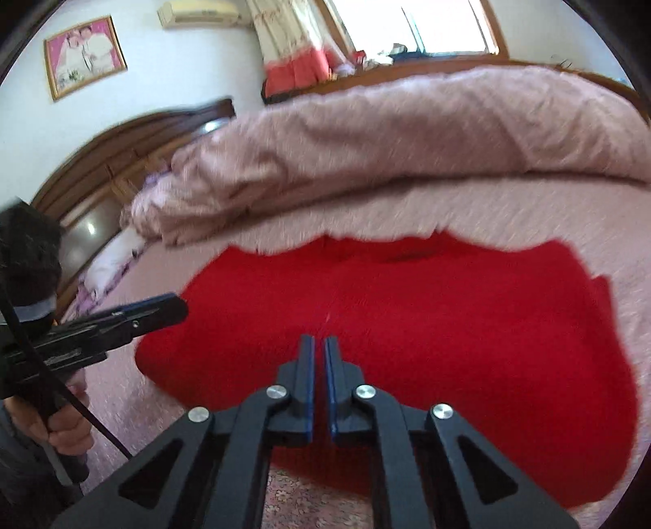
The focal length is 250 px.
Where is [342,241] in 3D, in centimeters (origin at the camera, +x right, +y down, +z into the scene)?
(3.4, -4.5, 30.0)

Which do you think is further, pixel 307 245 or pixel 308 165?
pixel 308 165

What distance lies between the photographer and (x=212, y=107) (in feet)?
4.741

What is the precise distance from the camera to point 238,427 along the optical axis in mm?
59

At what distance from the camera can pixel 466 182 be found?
1.009 ft

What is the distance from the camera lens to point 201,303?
0.823 ft

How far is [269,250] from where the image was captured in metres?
0.365

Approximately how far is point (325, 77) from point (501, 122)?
2032 mm

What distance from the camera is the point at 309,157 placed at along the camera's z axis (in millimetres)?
352

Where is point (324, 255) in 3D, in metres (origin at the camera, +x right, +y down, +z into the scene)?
(0.012, -0.027, 0.292)

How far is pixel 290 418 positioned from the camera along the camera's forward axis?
0.067 meters

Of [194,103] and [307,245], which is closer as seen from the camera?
[307,245]

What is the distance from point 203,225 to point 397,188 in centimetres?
41.4

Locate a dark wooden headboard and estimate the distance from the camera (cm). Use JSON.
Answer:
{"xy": [122, 155], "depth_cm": 97.6}

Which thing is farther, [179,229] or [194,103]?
[194,103]

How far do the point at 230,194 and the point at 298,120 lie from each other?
0.185 metres

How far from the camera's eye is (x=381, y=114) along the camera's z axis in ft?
0.937

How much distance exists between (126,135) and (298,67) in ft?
5.160
